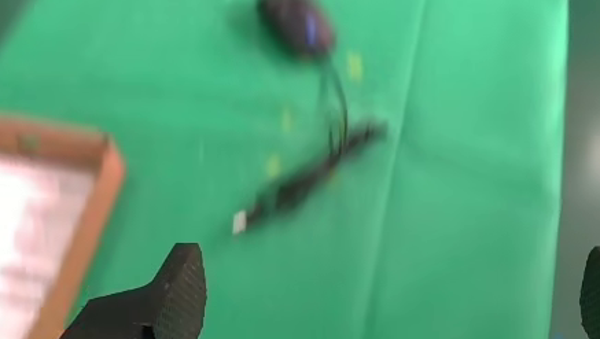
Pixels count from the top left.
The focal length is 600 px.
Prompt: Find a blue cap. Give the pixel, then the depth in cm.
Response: can't see any blue cap

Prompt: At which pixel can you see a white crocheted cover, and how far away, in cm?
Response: not in this picture

Prompt: Of the point at [41, 299] and the point at [301, 81], which one is farther from the camera?
Response: point at [301, 81]

Prompt: What's the depth to the mouse? [cm] Number only.
Response: 59.5

